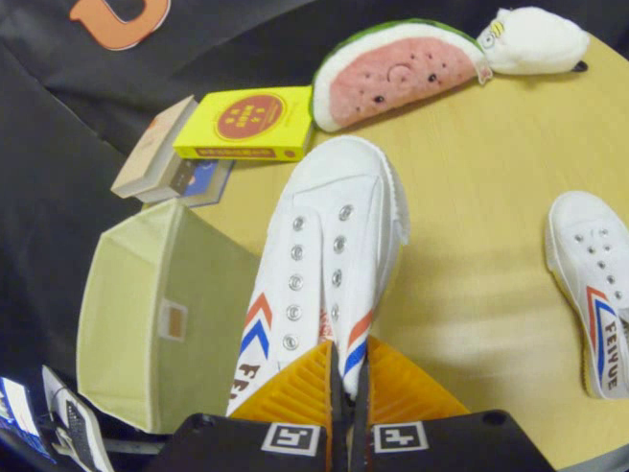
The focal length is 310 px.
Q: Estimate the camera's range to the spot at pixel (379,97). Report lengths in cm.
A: 41.4cm
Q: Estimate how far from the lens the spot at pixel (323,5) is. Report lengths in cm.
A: 49.2cm
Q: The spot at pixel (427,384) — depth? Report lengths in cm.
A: 9.5cm
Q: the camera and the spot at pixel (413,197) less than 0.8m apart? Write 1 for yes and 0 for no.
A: 1
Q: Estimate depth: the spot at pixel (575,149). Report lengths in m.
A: 0.278m
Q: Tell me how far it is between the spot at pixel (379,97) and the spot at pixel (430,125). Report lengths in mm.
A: 92mm
